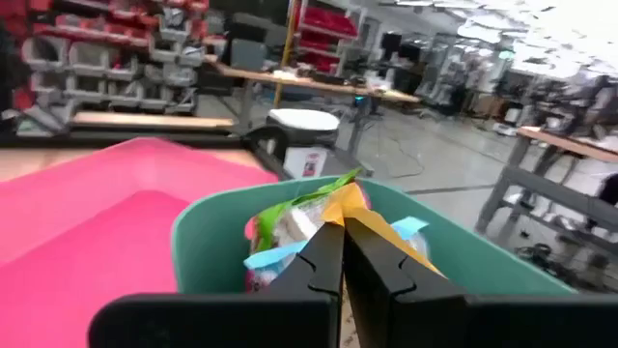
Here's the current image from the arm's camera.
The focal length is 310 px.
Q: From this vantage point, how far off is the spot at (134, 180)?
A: 0.382 meters
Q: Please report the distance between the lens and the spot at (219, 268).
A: 0.203 meters
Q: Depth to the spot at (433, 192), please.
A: 2.840 meters
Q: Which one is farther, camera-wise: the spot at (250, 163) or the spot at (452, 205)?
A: the spot at (452, 205)
